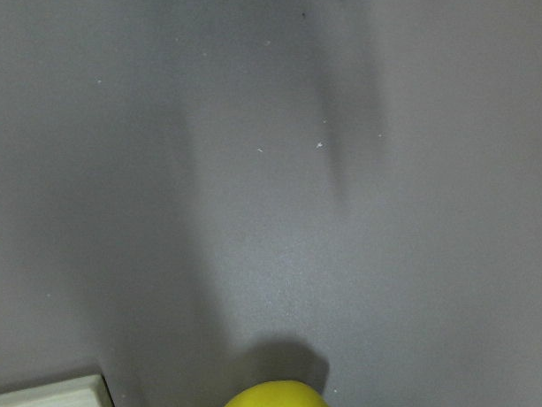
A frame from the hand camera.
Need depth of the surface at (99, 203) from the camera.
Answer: I'd estimate 27.2 cm.
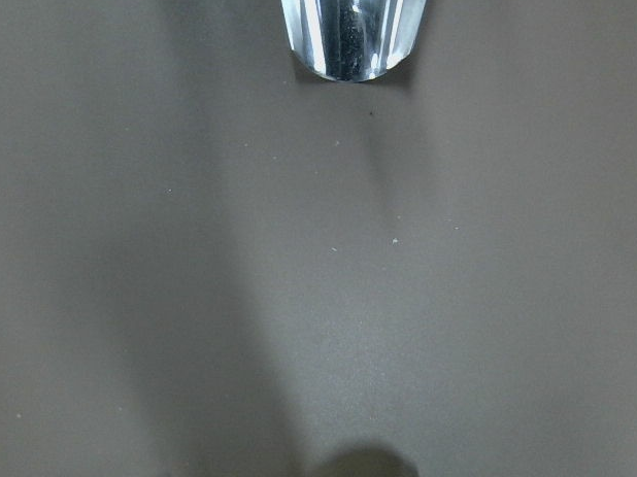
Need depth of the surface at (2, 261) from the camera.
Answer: I'd estimate 30.2 cm.
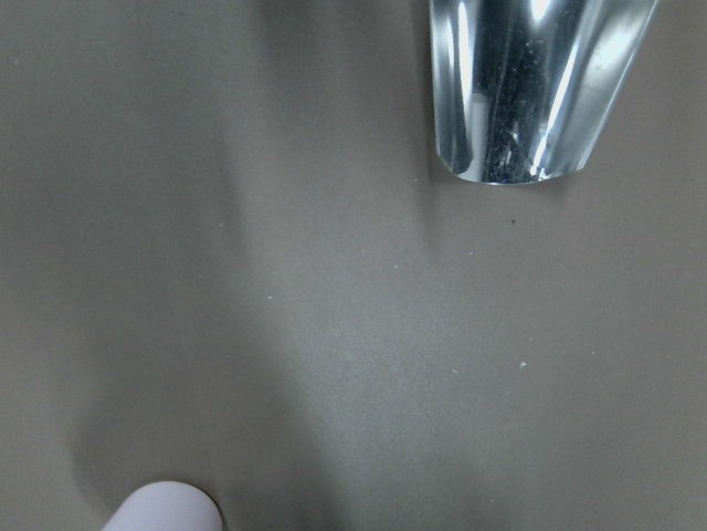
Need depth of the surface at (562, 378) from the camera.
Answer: I'd estimate 28.8 cm.
